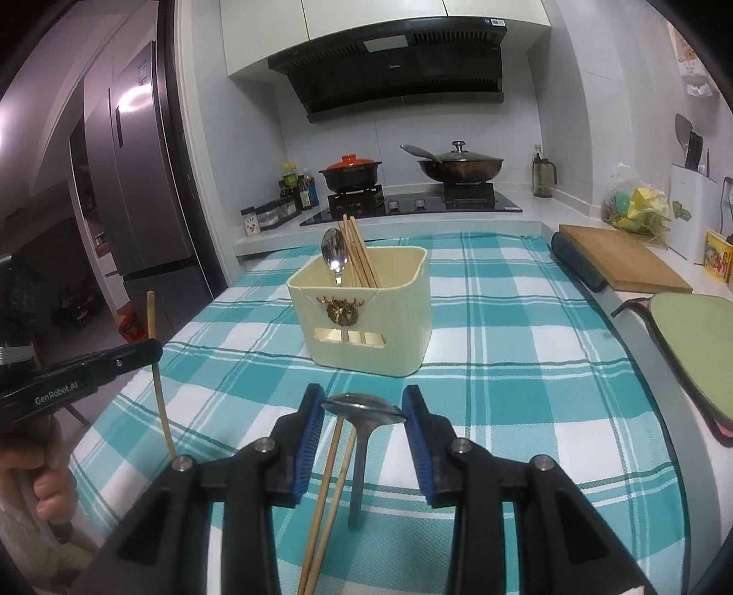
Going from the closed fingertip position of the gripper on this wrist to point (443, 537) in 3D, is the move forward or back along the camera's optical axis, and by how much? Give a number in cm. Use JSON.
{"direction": "forward", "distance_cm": 4.0}

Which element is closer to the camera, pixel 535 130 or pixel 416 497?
pixel 416 497

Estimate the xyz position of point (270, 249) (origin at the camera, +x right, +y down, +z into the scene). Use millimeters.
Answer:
(-312, -229, 909)

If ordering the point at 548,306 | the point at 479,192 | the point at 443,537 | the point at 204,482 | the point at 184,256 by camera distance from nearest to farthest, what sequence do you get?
1. the point at 204,482
2. the point at 443,537
3. the point at 548,306
4. the point at 479,192
5. the point at 184,256

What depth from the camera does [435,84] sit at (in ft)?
2.71

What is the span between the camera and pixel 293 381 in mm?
366

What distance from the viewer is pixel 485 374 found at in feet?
1.04

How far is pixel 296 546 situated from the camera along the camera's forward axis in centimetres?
17.7

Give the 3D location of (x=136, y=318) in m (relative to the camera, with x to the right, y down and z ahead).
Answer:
(-1.491, 0.014, 1.421)

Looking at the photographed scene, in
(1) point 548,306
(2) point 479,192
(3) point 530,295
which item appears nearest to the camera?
(1) point 548,306

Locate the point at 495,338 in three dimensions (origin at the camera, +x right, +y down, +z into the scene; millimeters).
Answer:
(189, 31, 366)

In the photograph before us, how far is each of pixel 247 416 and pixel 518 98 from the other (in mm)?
1471

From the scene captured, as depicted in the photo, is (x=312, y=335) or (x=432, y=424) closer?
(x=432, y=424)

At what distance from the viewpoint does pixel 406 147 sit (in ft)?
2.16

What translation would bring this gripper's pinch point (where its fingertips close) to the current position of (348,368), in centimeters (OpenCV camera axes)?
(-1.9, 3.2, 23.7)

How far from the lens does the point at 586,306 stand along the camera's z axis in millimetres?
378

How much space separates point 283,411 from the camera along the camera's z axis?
1.048 ft

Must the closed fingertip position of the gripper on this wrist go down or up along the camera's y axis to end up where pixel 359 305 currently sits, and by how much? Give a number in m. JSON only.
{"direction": "up", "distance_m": 0.048}

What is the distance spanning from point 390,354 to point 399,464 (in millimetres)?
129

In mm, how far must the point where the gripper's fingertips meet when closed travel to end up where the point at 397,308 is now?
171

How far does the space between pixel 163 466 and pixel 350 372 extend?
286mm

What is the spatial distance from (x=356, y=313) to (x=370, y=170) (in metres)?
0.85

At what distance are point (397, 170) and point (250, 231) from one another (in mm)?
725

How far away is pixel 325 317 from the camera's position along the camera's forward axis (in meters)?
0.33

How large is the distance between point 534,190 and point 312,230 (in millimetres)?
936

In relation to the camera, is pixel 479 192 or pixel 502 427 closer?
pixel 502 427

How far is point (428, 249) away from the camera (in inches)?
27.37
